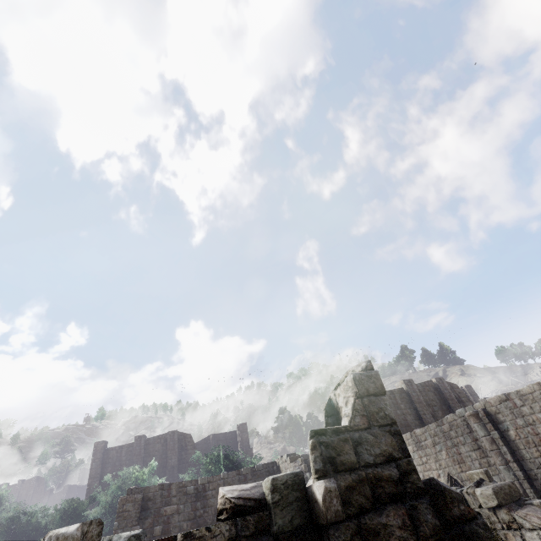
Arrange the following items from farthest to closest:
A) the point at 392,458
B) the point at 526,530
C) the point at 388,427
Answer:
the point at 526,530 → the point at 388,427 → the point at 392,458

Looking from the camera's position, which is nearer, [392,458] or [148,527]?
[392,458]

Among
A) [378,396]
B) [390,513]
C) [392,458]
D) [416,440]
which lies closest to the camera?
[390,513]

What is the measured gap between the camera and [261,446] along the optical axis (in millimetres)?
76625

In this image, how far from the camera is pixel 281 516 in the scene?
2750mm

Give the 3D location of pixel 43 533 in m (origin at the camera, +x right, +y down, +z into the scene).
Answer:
(-20.20, 23.44, 24.08)

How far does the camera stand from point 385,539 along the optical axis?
2.65m

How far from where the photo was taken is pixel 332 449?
121 inches

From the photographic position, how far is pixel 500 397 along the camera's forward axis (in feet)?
48.4

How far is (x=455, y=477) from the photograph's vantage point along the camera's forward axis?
16.9 m

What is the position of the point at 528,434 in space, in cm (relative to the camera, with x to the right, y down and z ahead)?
(1300, 823, 1362)

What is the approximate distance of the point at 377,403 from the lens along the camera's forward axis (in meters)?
3.62

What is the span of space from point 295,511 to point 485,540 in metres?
2.35

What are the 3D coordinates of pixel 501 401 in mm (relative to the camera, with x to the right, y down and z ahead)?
(12540, 7084, 14672)

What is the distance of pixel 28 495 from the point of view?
7312cm

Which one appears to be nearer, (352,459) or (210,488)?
(352,459)

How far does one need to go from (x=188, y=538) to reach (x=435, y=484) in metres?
3.19

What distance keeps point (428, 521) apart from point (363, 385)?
1430 millimetres

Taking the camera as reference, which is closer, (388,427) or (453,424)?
(388,427)

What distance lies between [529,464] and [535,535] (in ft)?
37.8

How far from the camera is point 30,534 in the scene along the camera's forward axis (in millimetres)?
24000

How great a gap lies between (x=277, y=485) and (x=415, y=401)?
29134 millimetres

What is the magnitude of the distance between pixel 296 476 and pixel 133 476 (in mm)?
34811
